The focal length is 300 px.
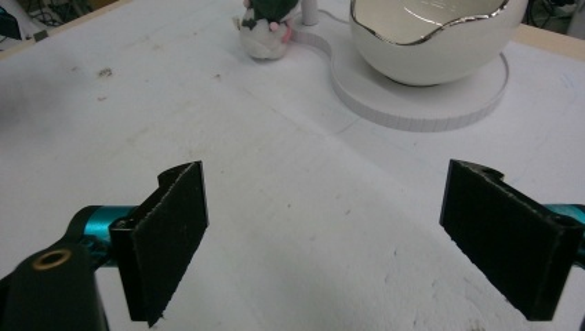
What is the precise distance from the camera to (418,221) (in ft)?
0.686

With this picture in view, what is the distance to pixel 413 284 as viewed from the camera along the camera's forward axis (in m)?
0.184

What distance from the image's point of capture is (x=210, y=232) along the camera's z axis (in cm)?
22.1

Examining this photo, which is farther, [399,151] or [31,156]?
[31,156]

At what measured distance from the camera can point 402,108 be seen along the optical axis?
26.1cm

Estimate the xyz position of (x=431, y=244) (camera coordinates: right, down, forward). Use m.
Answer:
(0.093, 0.052, 0.198)

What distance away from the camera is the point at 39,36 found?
501 mm

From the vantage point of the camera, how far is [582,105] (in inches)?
10.09

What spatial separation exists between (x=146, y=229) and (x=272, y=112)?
0.769 feet

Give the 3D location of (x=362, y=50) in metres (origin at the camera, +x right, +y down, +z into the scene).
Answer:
(0.062, -0.101, 0.259)

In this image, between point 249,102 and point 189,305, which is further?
point 249,102

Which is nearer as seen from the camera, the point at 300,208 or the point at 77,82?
the point at 300,208

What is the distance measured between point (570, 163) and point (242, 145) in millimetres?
259

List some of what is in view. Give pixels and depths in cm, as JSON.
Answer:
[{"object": "small dark green figurine", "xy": [269, 24], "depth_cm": 31.4}, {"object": "white eggshell-shaped bowl", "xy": [432, 35], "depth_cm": 20.8}]

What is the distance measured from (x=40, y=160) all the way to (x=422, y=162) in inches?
14.00

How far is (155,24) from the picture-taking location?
445 millimetres

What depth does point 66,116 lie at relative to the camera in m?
0.331

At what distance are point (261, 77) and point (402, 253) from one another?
228 mm
